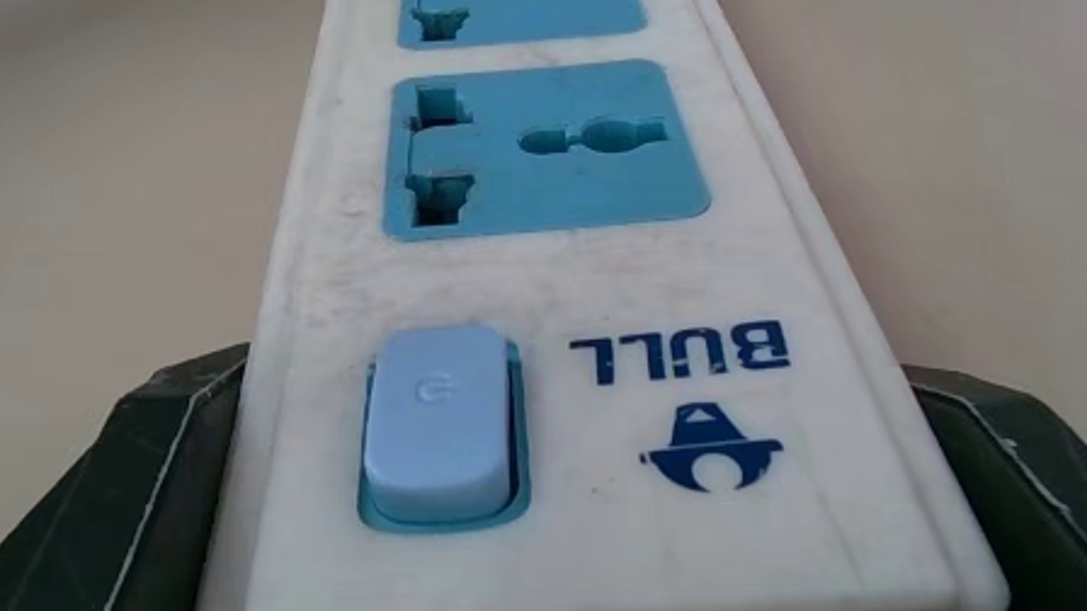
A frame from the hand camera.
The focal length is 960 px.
[INFO] blue switch pixel: (435, 418)
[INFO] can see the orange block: 0
